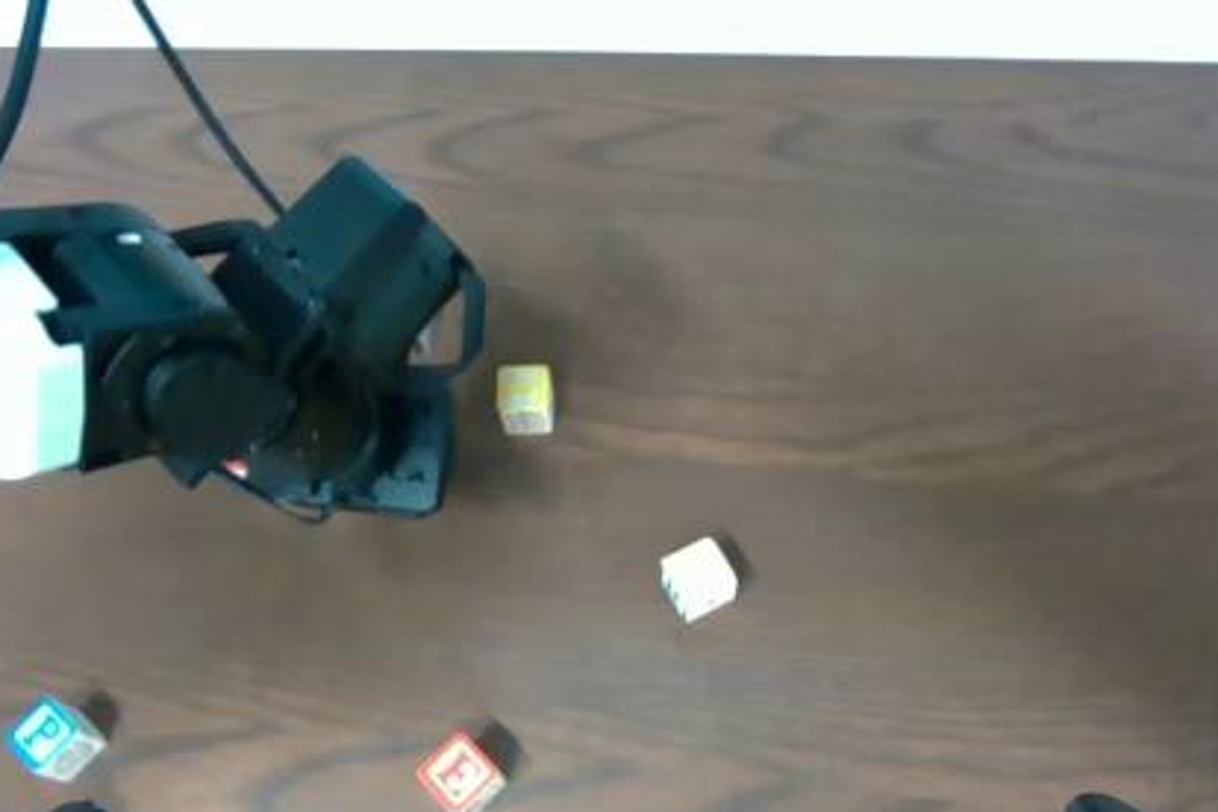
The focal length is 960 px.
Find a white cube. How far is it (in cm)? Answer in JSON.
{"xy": [60, 739], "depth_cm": 50.0}
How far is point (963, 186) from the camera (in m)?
0.640
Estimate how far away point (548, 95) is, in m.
0.708
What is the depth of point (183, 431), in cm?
31.6
